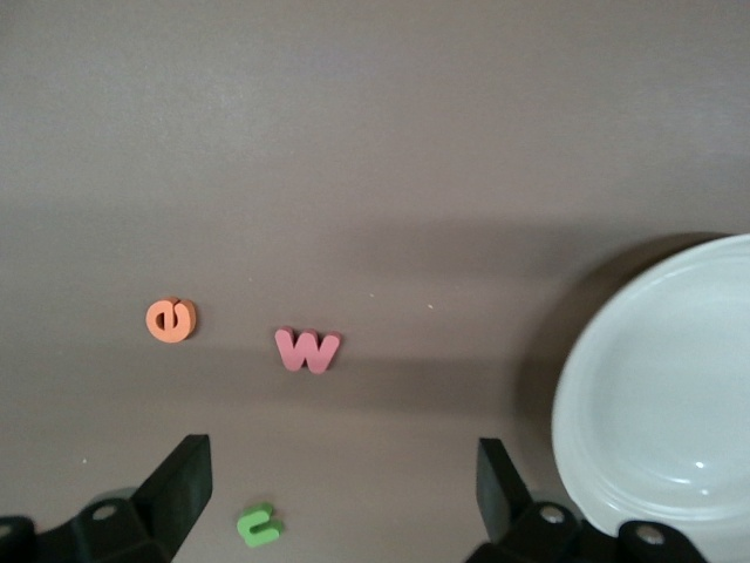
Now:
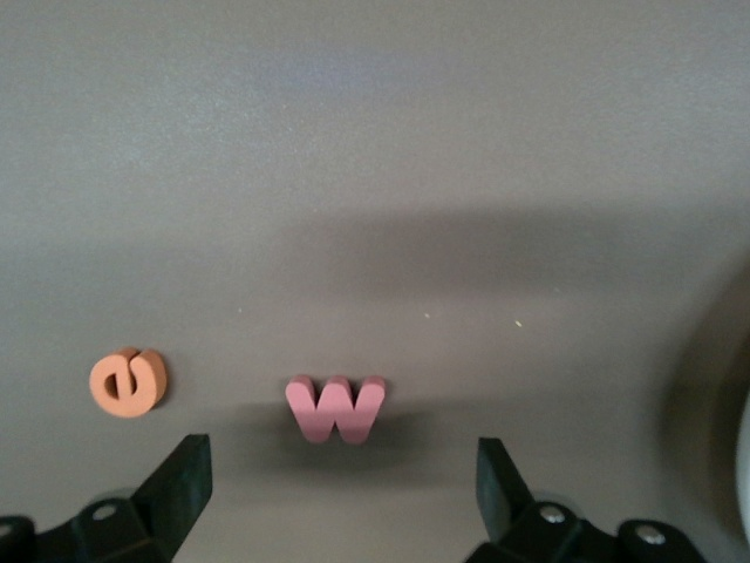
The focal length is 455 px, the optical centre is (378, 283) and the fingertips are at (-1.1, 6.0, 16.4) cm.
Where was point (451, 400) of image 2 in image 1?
[382, 352]
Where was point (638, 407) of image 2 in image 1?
[498, 374]
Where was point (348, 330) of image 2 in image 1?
[320, 299]
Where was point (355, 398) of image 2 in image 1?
[319, 344]
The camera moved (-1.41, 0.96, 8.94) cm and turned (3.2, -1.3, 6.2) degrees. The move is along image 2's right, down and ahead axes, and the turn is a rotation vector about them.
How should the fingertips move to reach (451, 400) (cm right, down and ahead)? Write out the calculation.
Match in image 1: (382, 352)
Lens distortion: small
With the camera's turn undone = (382, 352) rotated by (-3.2, 1.3, -6.2) degrees = (401, 377)
Parallax in x = 401 − 451 = -50 px
Pixels from centre = 401 − 378 = 23 px
Depth = (focal length × move right − pixels from centre × move ahead) ÷ parallax = (455 × (-1.41) − 23 × 8.94) ÷ (-50) = (-641.55 − 205.62) ÷ (-50) = -847.17 ÷ (-50) = 16.9 cm
Right of the camera = (x − centre x) × depth ÷ focal length = (451 − 378) × 16.9 ÷ 455 = 2.7 cm
Down from the camera = (y − centre y) × depth ÷ focal length = (400 − 283) × 16.9 ÷ 455 = 4.3 cm
Offset = (right, down, depth) − fingertips = (2.7, 4.3, 16.9) − (-1.1, 6.0, 16.4) = (3.8, -1.7, 0.5) cm
Between the fingers? maybe
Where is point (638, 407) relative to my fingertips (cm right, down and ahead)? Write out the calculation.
Match in image 1: (498, 374)
Lens distortion: small
With the camera's turn undone = (498, 374) rotated by (-3.2, 1.3, -6.2) degrees = (521, 387)
Parallax in x = 521 − 638 = -117 px
Pixels from centre = 521 − 378 = 143 px
Depth = (focal length × move right − pixels from centre × move ahead) ÷ parallax = (455 × (-1.41) − 143 × 8.94) ÷ (-117) = (-641.55 − 1278.42) ÷ (-117) = -1919.97 ÷ (-117) = 16.4 cm
Right of the camera = (x − centre x) × depth ÷ focal length = (638 − 378) × 16.4 ÷ 455 = 9.4 cm
Down from the camera = (y − centre y) × depth ÷ focal length = (407 − 283) × 16.4 ÷ 455 = 4.5 cm
Offset = (right, down, depth) − fingertips = (9.4, 4.5, 16.4) − (-1.1, 6.0, 16.4) = (10.5, -1.5, 0.0) cm
Between the fingers? no
